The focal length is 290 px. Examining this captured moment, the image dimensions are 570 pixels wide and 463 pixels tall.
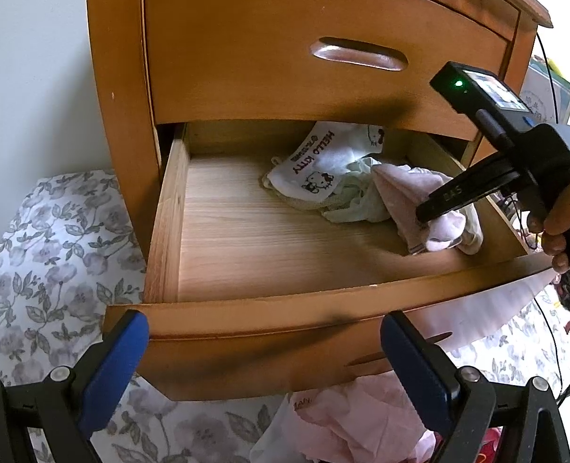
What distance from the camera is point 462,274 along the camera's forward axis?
15.0 centimetres

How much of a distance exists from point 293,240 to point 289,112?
4.85 inches

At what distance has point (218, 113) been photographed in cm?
23.7

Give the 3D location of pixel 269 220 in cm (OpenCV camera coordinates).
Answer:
(-1.6, -1.2, 30.1)

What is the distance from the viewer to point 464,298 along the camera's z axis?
0.478ft

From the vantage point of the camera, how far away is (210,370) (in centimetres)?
14.8

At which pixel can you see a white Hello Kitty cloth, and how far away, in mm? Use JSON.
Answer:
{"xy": [313, 171], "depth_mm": 336}

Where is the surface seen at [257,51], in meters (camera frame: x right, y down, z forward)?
(-0.020, -0.146, 0.203)

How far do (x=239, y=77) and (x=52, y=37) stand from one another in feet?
1.817

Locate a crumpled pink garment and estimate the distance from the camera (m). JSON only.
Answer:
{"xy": [358, 432], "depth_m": 0.203}

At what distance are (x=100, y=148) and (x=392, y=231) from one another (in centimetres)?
66.3

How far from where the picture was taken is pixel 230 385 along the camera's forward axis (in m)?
0.176

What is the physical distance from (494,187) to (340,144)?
0.734 feet

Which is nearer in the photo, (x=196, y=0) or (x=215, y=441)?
(x=196, y=0)

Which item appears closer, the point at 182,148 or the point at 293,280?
the point at 293,280

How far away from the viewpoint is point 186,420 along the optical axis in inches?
11.24

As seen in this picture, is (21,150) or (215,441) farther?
(21,150)

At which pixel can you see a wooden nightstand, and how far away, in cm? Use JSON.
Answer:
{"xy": [216, 63], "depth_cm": 20.4}

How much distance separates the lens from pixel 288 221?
0.994 feet

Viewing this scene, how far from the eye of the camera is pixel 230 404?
31.0cm
